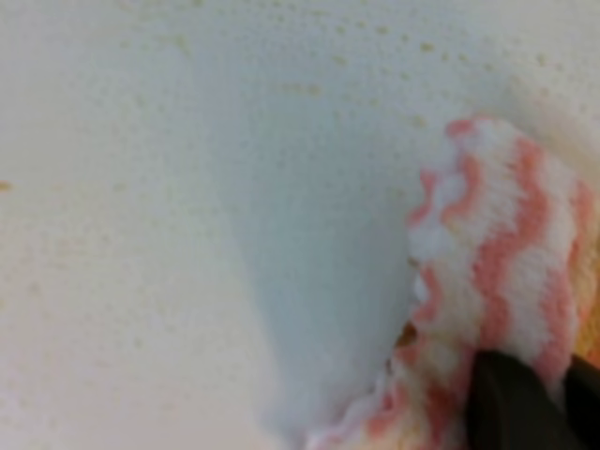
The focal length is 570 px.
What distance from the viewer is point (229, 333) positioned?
118mm

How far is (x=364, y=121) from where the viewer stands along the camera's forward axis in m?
0.120

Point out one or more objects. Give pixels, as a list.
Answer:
- rag [497,272]

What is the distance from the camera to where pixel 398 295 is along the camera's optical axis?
12.0 cm

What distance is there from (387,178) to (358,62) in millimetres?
25

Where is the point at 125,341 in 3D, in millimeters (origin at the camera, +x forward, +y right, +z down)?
(117, -34, 20)

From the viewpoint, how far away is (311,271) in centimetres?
11.9

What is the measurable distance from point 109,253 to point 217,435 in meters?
0.043

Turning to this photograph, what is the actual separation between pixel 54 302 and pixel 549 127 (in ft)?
0.359

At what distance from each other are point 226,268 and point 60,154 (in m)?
0.041

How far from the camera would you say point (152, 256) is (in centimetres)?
11.7

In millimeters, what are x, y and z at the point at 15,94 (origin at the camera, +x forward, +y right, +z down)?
(117, -56, -30)

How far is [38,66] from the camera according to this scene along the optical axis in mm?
117

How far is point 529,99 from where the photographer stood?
122 millimetres

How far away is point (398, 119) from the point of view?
12.1cm
